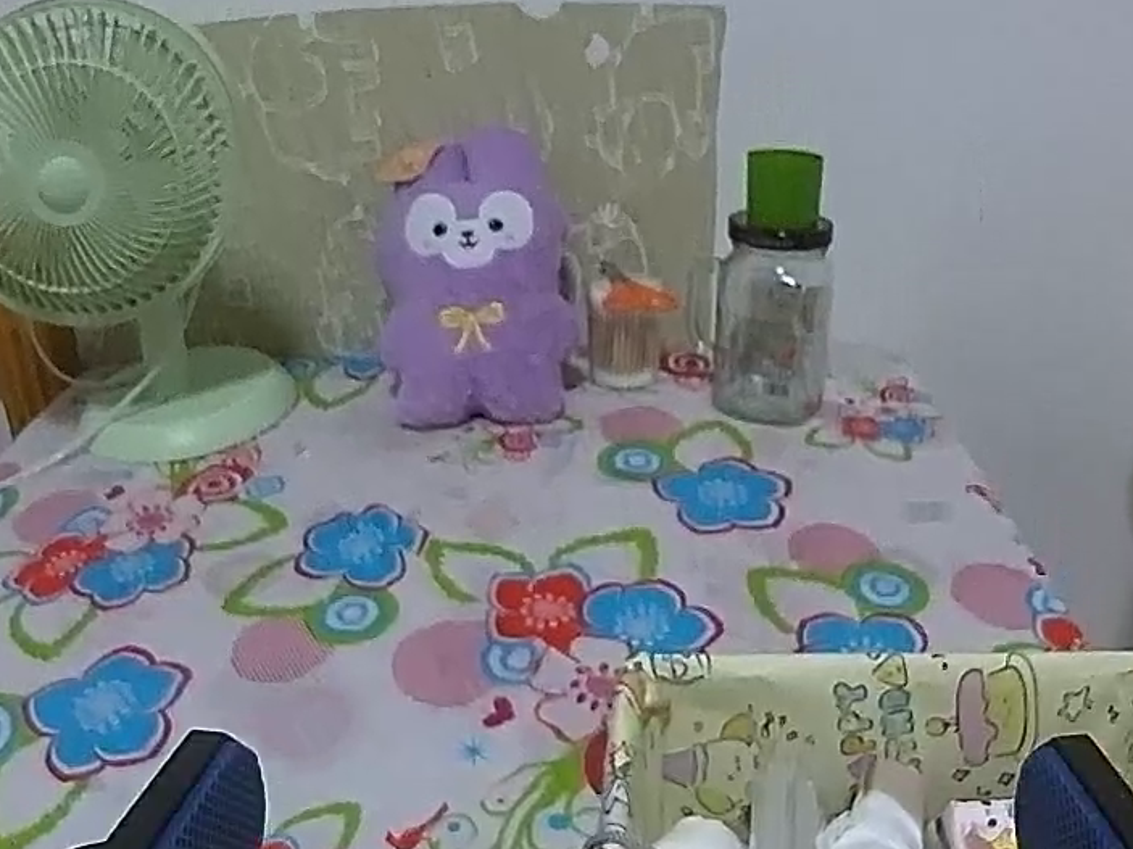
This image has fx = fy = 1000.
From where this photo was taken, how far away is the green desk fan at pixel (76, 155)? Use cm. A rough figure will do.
50 centimetres

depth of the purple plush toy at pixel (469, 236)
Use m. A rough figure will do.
0.68 metres

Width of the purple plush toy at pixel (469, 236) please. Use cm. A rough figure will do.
13 centimetres

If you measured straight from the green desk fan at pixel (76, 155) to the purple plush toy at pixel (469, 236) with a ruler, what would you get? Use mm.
283 millimetres

